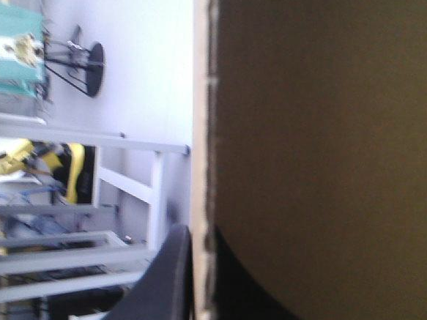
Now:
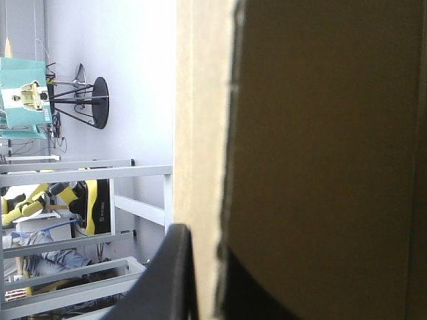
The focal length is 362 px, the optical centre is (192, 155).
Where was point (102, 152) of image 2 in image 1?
[92, 121]
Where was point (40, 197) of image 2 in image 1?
[23, 157]
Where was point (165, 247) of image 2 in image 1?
on the gripper
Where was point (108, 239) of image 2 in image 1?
[88, 210]
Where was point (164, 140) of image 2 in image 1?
[158, 115]
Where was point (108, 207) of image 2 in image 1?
[92, 178]
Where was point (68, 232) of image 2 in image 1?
[48, 199]
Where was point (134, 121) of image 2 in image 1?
[129, 92]
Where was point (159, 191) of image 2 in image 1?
[147, 168]
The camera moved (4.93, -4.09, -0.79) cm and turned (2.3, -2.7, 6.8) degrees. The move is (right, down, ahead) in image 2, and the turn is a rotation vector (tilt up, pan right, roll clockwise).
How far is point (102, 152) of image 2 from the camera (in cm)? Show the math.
Same point in image 1: (92, 121)
Lens distortion: small
Without the rotation = (92, 121) rotated by (-2.3, 2.7, -6.8) degrees = (108, 147)
Parallax in x = 108 - 102 = 6 px, too small to triangulate
Depth ≈ 300.0 cm
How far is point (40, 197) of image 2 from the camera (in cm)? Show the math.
Same point in image 1: (23, 157)
Lens distortion: small
Without the rotation = (23, 157) rotated by (-2.3, 2.7, -6.8) degrees = (45, 190)
Parallax in y = 190 - 197 = -7 px, too small to triangulate
Depth ≈ 295.9 cm
